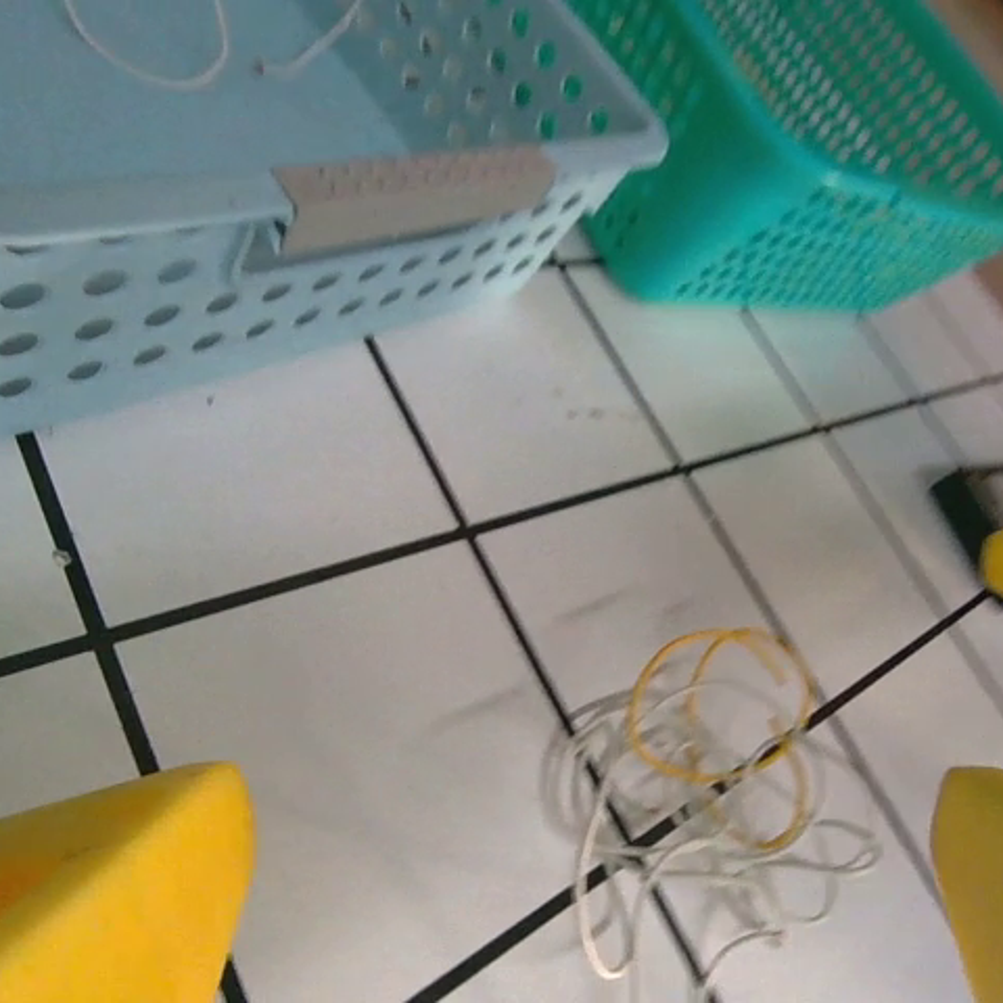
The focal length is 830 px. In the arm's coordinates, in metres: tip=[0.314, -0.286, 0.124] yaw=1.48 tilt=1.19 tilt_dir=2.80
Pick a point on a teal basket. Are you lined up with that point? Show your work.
Teal basket: at (845, 166)
Going straight down, the gripper lands at: (302, 955)
Error right in the image: about 0.093 m
Error up in the image: about 0.213 m
Image right, in the arm's axes = (cos(yaw), sin(yaw)) = (cos(1.48), sin(1.48)) = (0.091, 0.996)
Image up, in the arm's axes = (-sin(yaw), cos(yaw)) = (-0.996, 0.091)
Move = error right * image right + error up * image up = 0.093 * (0.091, 0.996) + 0.213 * (-0.996, 0.091) = (-0.204, 0.112) m
Goal = tip + move = (0.314, -0.286) + (-0.204, 0.112) = (0.110, -0.174) m
Distance to move = sqrt((-0.204)^2 + 0.112^2) = 0.233 m
Lined up (within 0.02 m)? 0.233 >= 0.02, so no
